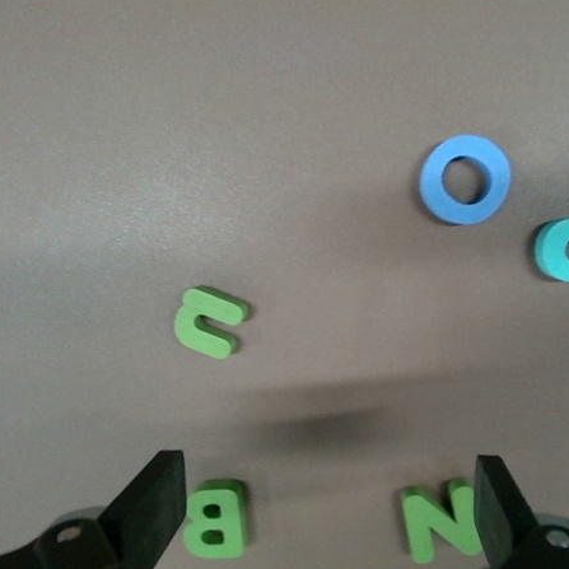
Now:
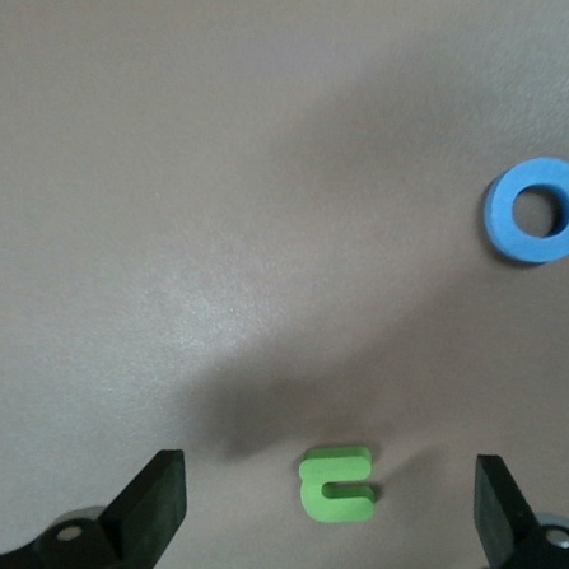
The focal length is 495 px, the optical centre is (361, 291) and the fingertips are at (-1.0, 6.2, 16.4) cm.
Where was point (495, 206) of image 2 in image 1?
[430, 166]
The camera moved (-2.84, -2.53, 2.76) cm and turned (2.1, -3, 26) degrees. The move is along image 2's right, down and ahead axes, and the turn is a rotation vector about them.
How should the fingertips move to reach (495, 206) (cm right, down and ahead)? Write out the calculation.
In image 1: (430, 166)
Lens distortion: small
With the camera's turn undone = (430, 166) rotated by (-2.1, 3, -26) degrees = (397, 161)
Shift in x = 397 − 495 = -98 px
Pixels from centre = 397 − 361 = 36 px
Depth = (focal length × move right − pixels from centre × move ahead) / shift = (495 × (-2.84) − 36 × 2.76) / (-98) = (-1405.8 − 99.36) / (-98) = -1505.16 / (-98) = 15.4 cm
Right of the camera = (x − centre x) × depth / focal length = (495 − 361) × 15.4 / 495 = 4.2 cm
Down from the camera = (y − centre y) × depth / focal length = (206 − 291) × 15.4 / 495 = -2.6 cm
Offset = (right, down, depth) − fingertips = (4.2, -2.6, 15.4) − (-1.0, 6.2, 16.4) = (5.2, -8.8, -1.0) cm
Between the fingers? no
